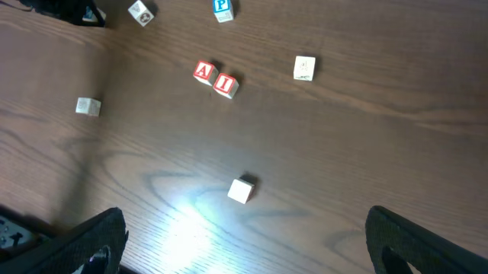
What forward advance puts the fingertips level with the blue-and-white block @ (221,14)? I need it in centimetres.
42.2 centimetres
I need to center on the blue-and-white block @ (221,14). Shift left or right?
left
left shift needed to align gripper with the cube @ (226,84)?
yes
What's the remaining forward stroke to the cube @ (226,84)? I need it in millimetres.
342 millimetres
